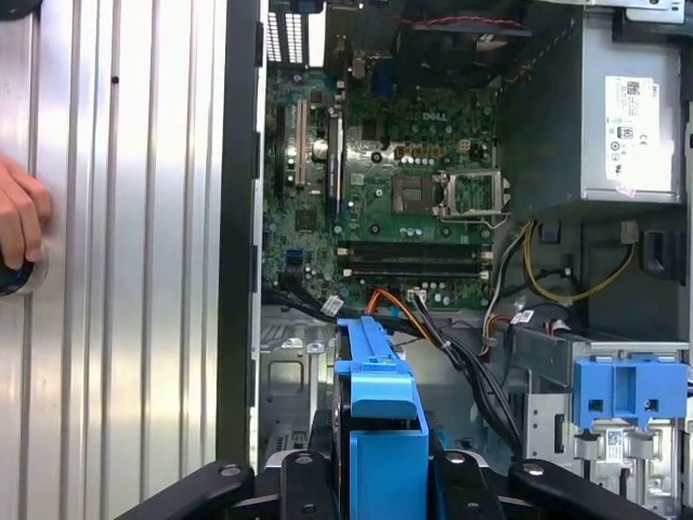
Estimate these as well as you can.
Input: Is the slatted table seen at (x=129, y=271) in excess of 79 cm from the lens? Format: JSON
Output: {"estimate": false}
Input: Estimate depth: the spot at (x=295, y=414). In cm, please. Format: JSON
Output: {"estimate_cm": 45.1}
Input: What's the distance to the spot at (x=184, y=117) from the camera position? In cm, please. Format: JSON
Output: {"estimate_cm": 45.2}
Input: Estimate the true distance between the slatted table seen at (x=129, y=271) and the spot at (x=196, y=330). In cm, please. Format: JSON
Output: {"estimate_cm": 9.3}
Input: Say the depth of the spot at (x=275, y=372). In cm, please. Format: JSON
Output: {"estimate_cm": 45.1}
